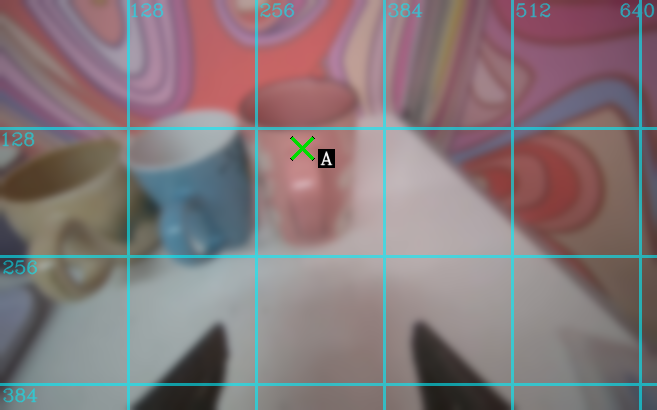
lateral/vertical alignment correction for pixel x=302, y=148 0.6 cm left and 5.4 cm up.
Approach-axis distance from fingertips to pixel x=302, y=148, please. 7.4 cm.
